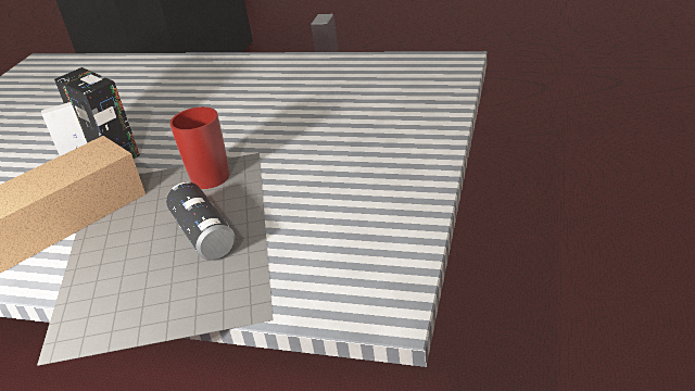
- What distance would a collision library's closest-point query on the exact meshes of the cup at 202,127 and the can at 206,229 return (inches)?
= 1.6
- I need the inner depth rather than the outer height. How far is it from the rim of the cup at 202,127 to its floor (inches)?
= 4.0
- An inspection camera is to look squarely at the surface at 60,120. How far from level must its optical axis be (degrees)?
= 0
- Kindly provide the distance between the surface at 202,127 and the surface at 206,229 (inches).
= 7.1
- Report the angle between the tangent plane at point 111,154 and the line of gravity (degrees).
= 90
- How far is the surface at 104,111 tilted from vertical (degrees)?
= 0
